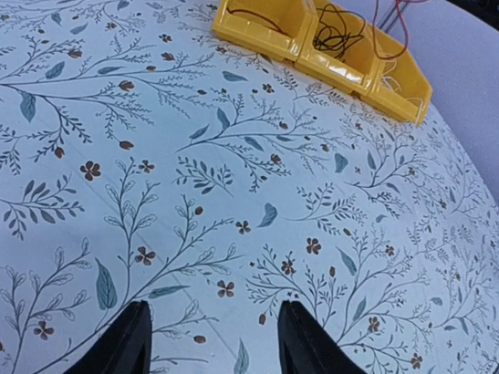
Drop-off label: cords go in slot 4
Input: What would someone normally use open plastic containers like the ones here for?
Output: Storing and sorting small items
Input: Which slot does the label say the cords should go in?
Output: The label says the cords go in slot 4.
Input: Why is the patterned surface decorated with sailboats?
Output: It isn't decorated with sailboats; the pattern is made of leaves, branches and flowers.
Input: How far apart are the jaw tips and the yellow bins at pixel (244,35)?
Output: 35.1 cm
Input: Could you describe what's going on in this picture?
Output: A pale surface covered in a pattern of leafy branches and small brown flowers fills most of the view. A row of joined yellow bins holding dark and reddish cords or wires sits near the top, and two dark gripper fingertips poke in from the bottom.
